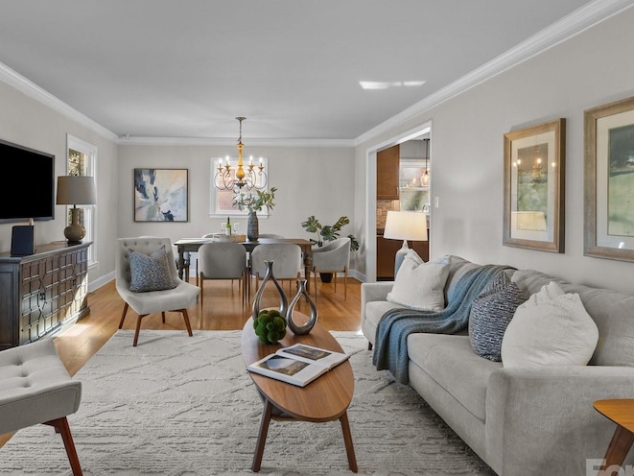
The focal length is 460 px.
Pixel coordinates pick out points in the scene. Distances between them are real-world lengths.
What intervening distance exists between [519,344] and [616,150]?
51.3 inches

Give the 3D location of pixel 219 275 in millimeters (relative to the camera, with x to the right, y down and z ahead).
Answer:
(-1152, 436, 5257)

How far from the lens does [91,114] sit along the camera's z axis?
556cm

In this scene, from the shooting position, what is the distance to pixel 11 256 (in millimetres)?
3431

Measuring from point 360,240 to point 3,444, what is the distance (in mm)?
6172

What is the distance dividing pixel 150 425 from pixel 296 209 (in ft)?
18.7

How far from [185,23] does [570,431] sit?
2964 mm

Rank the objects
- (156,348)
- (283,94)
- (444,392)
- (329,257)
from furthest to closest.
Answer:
(329,257) → (283,94) → (156,348) → (444,392)

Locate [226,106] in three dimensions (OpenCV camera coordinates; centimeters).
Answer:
(-106, -154, 522)

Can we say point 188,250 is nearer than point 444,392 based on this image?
No

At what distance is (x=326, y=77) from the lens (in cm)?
420

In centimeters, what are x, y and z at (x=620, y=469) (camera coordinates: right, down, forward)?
(111, 86, 194)

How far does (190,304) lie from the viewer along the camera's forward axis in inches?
165

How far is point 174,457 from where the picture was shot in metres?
2.22

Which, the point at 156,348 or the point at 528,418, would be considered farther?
the point at 156,348

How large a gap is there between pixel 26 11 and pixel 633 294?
380cm

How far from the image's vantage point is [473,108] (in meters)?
4.31

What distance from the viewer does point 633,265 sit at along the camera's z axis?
2731 millimetres

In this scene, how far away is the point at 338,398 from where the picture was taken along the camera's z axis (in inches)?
80.8

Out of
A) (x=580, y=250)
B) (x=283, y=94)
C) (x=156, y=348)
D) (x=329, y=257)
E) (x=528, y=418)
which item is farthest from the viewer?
(x=329, y=257)

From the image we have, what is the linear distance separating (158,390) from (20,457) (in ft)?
3.20

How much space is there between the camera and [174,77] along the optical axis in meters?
4.05

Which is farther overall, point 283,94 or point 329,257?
point 329,257
